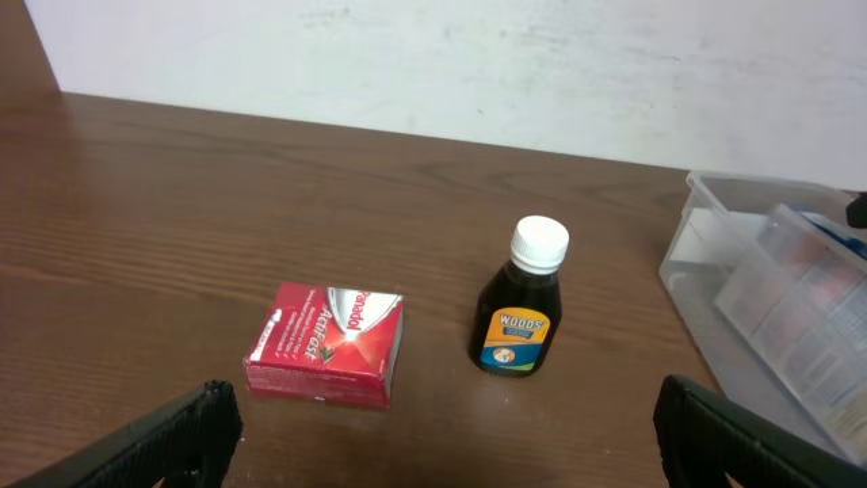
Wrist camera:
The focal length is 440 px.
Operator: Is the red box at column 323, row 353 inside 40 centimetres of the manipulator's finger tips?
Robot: Yes
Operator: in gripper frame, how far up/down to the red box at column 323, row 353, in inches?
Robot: Down 3.9 inches
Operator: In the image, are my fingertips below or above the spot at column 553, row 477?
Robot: Above
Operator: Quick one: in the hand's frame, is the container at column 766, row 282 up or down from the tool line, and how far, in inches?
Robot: Down 2.8 inches
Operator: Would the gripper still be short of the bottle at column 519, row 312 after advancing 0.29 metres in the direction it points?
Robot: No
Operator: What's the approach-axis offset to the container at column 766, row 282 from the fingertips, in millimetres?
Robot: Approximately 168 millimetres
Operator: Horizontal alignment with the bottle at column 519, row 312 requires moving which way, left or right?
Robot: Right
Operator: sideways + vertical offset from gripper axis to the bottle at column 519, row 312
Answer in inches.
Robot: Right 2.0 inches and down 3.1 inches
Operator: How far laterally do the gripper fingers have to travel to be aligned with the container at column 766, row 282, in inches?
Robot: Right 8.3 inches
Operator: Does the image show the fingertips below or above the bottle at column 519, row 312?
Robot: Below
